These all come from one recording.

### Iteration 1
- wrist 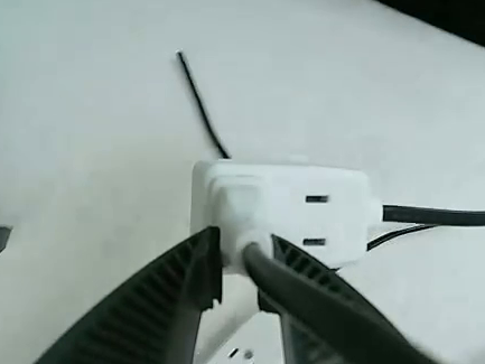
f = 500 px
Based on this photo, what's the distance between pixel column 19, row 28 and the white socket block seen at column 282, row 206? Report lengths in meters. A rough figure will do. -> 0.35 metres
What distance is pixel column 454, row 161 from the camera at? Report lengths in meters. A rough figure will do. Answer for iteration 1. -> 0.35 metres

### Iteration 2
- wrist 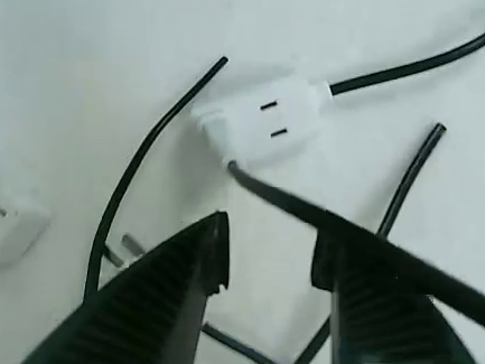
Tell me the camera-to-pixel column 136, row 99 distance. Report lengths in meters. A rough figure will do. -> 0.23 metres
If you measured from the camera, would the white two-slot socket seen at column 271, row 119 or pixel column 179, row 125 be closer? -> The white two-slot socket seen at column 271, row 119
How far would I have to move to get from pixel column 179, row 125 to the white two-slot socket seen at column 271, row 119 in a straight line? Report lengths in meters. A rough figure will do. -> 0.05 metres
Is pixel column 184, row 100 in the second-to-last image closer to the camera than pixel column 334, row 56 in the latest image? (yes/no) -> No
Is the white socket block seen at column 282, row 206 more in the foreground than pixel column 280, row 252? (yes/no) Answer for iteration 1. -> No
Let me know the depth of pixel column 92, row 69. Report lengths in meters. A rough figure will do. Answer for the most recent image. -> 0.24 metres
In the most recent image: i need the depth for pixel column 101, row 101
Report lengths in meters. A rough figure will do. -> 0.23 metres
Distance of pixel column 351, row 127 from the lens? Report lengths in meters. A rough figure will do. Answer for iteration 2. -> 0.21 metres
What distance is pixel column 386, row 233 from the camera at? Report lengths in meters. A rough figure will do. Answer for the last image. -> 0.20 metres
